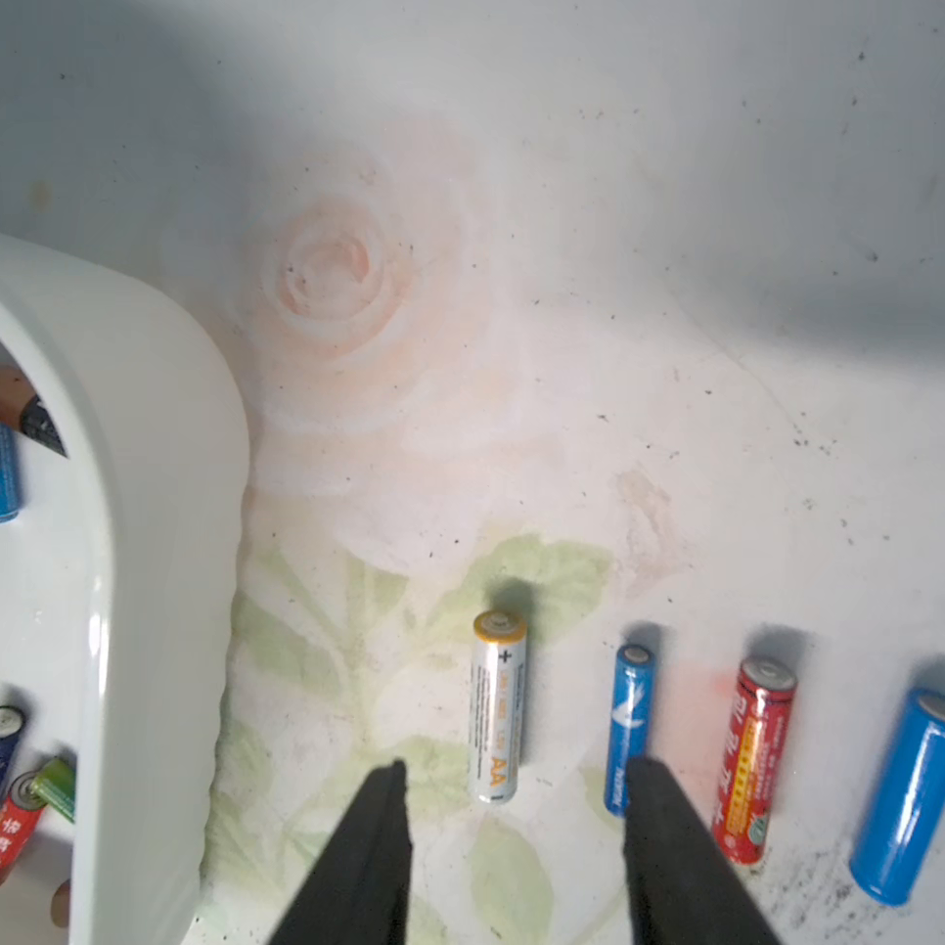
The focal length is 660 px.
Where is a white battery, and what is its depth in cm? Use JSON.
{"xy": [501, 635], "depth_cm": 17.1}
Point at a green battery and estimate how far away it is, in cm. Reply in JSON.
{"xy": [57, 774], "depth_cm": 22.2}
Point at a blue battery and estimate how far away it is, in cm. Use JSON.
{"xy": [937, 725], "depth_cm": 15.1}
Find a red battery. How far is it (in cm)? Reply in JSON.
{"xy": [768, 684], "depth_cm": 16.0}
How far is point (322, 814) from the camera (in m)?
0.09
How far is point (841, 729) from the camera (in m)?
0.17
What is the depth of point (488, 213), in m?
0.16
